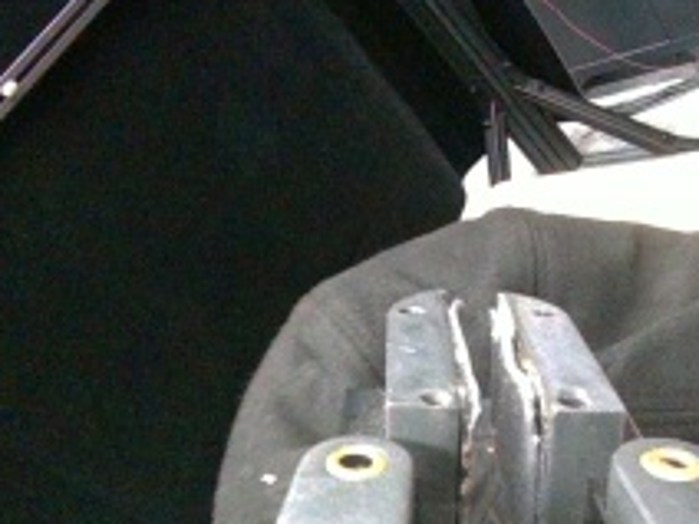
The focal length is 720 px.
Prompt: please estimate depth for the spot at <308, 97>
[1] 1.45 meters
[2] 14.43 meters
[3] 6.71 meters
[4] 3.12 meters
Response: [1] 1.45 meters

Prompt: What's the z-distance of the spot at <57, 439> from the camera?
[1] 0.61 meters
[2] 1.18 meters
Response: [2] 1.18 meters

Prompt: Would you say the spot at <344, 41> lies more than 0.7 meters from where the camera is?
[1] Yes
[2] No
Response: [1] Yes

